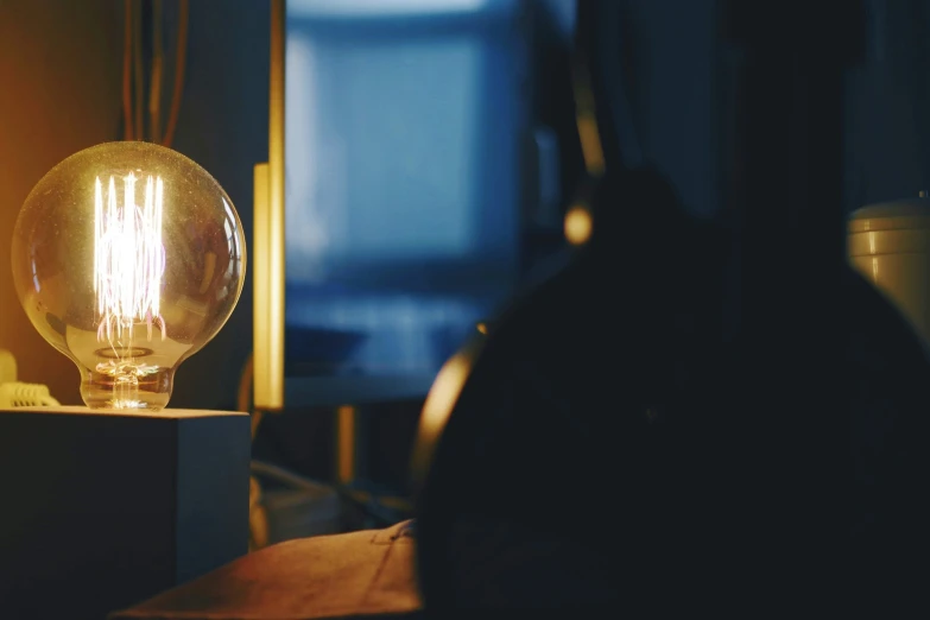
The camera depth at the lamp at (128, 267) is 0.52 m.
The distance separating the point at (757, 388) and the lamp at (128, 267) is roughly 0.29 m.
Comparing the point at (331, 215) and the point at (702, 346), the more distant object is the point at (331, 215).
The camera's distance to the point at (359, 67) comes out to 0.62 m.
The range from the camera to the point at (757, 388) is 0.33 m.
